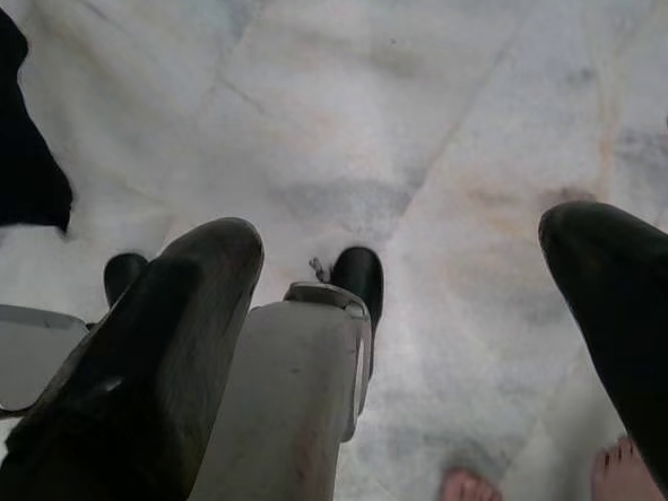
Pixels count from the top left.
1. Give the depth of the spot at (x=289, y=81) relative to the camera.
599 mm
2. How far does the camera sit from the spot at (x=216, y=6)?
593 mm
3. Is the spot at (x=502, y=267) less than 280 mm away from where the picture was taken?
no
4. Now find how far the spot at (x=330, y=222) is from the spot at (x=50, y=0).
462 mm
